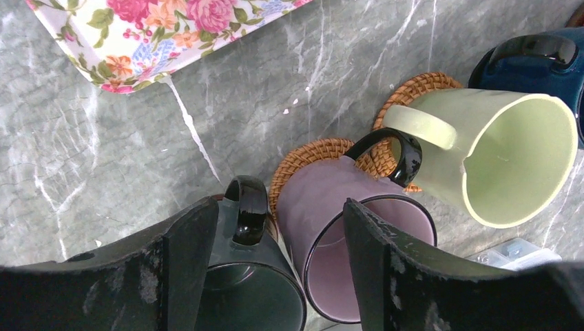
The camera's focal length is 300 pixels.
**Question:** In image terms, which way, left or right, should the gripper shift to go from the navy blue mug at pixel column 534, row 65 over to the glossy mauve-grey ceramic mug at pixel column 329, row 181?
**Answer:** Left.

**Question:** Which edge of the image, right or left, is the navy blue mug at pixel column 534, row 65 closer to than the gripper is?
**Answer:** Right.

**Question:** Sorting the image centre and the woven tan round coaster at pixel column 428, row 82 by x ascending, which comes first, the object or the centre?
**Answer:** The centre.

